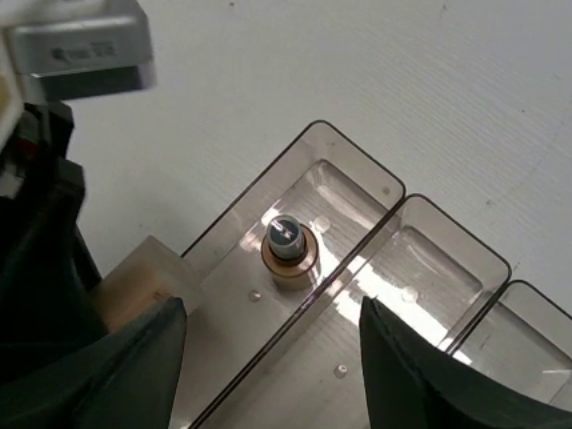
Depth estimate for the spot at pixel <554, 292>, please.
A: 725 millimeters B: 354 millimeters
Answer: B
Tell me how far into the scene the spot at pixel <471, 36> sits, measured from the camera.
A: 243 millimeters B: 420 millimeters
Answer: B
Work out how far the spot at pixel <487, 379> is from the camera's viewpoint.
A: 42 millimeters B: 9 millimeters C: 20 millimeters D: 89 millimeters
Answer: D
How long would a straight line from the spot at pixel <366, 204> to the spot at pixel <283, 105> be?
A: 104 millimeters B: 202 millimeters C: 393 millimeters
Answer: A
Estimate the camera's range to the spot at pixel <366, 204>.
A: 386 millimeters B: 735 millimeters
Answer: A
